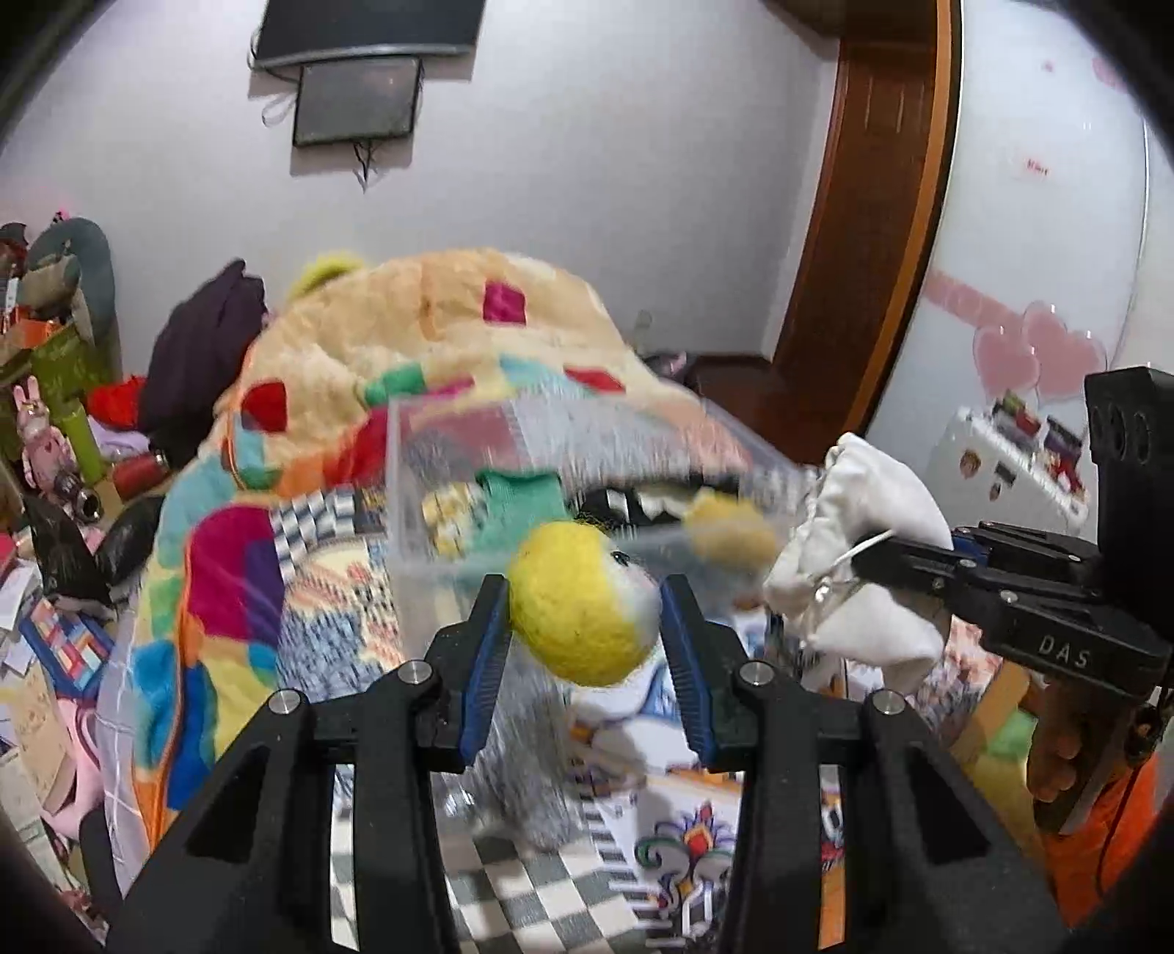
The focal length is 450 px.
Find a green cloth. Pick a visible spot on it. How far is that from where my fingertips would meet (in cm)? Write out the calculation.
Where the fingertips would meet: pixel (588, 592), depth ~ 13.1 cm
Green cloth: pixel (519, 501), depth ~ 25.9 cm
Ahead = object depth - fingertip depth = 25.9 - 13.1 = 12.8 cm
Right of the fingertips ~ -4.0 cm
Down from the fingertips ~ -1.9 cm
Total distance = sqrt(ahead**2 + right**2 + down**2) = sqrt(12.8**2 + (-4.0)**2 + (-1.9)**2) = 13.5 cm
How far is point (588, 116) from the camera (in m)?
1.273
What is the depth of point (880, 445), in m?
1.247
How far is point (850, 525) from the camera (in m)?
0.152
